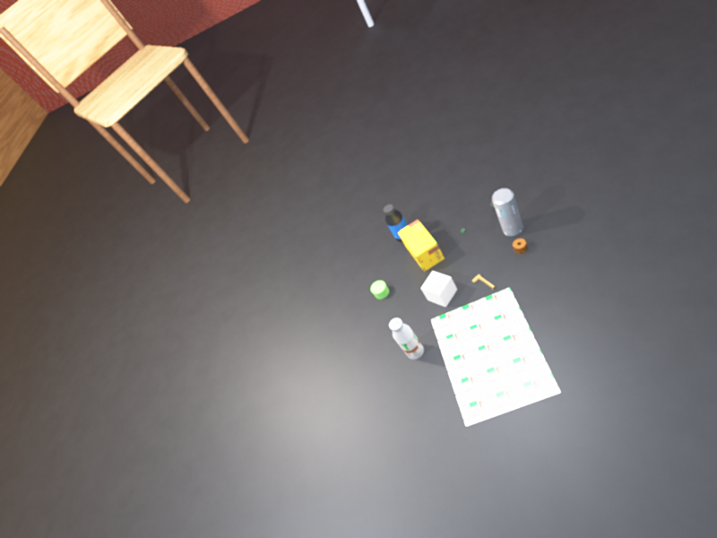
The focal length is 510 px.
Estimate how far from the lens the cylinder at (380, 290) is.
around 142 cm
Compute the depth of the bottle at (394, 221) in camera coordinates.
around 147 cm
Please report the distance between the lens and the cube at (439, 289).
around 129 cm
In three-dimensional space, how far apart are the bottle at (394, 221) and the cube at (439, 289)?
around 27 cm
